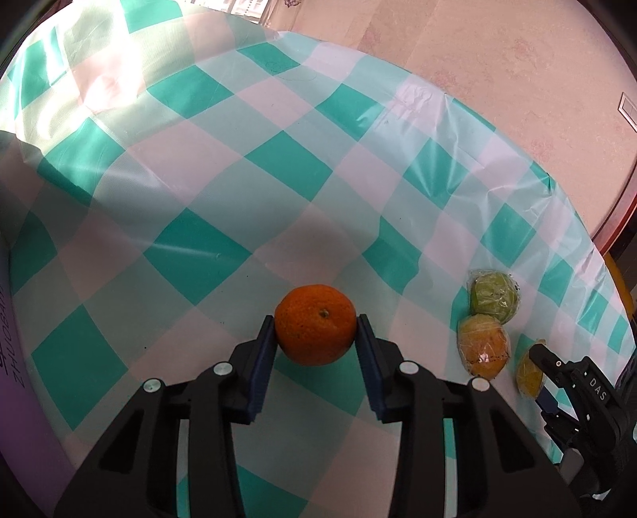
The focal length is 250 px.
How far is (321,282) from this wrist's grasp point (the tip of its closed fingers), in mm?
47

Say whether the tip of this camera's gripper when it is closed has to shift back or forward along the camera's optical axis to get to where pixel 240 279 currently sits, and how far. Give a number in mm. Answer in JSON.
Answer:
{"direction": "forward", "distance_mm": 23}

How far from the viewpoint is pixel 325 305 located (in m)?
0.11

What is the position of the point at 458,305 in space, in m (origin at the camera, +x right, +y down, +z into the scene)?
(0.139, 0.043, 0.212)

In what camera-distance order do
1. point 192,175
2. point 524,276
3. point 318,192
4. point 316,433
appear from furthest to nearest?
1. point 524,276
2. point 318,192
3. point 192,175
4. point 316,433

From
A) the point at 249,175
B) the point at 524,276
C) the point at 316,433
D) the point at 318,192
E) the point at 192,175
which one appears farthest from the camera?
the point at 524,276

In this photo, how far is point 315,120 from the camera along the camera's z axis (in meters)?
0.21

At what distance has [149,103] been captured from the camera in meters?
0.12

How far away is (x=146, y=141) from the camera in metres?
0.11

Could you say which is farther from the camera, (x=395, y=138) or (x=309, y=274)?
(x=395, y=138)

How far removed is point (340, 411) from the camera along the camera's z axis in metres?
0.12

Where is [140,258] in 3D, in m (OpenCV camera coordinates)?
(-0.118, -0.002, 0.133)

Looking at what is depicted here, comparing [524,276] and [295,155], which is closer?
[295,155]

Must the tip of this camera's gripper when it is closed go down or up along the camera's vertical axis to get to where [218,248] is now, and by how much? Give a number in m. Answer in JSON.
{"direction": "up", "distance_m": 0.043}

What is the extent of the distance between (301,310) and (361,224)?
10.0 cm

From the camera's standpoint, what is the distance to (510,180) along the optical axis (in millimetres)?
193

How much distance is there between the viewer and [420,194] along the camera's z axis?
227mm

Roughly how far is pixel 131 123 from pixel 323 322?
0.576 ft

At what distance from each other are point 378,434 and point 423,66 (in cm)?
88.9

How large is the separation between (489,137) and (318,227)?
212 millimetres

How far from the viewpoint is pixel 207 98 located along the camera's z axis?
0.15m

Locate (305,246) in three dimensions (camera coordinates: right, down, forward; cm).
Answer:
(-0.8, -1.0, 16.5)

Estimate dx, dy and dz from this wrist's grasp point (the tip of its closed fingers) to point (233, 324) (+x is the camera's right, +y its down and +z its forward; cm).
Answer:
(-4.9, 0.1, 0.2)

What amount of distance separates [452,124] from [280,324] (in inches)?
9.84

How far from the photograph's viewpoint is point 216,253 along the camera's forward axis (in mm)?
151

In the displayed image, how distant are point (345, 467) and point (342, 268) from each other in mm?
135

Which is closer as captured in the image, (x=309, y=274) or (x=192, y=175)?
(x=192, y=175)
